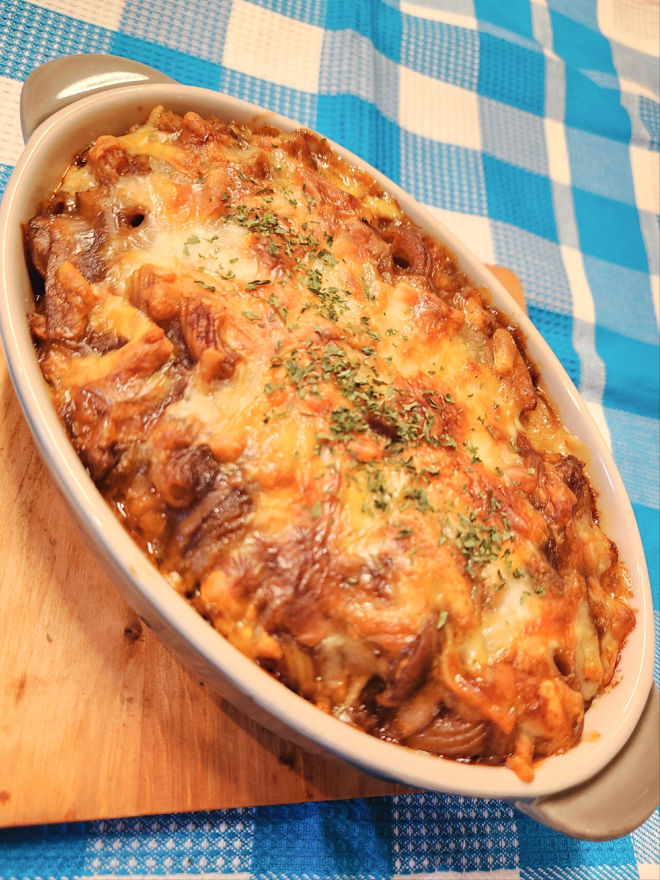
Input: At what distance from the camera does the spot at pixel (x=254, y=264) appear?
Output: 26.1 centimetres.
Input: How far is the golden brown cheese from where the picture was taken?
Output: 24.1 centimetres.
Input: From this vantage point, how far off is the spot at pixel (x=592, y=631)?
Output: 26.0 centimetres.
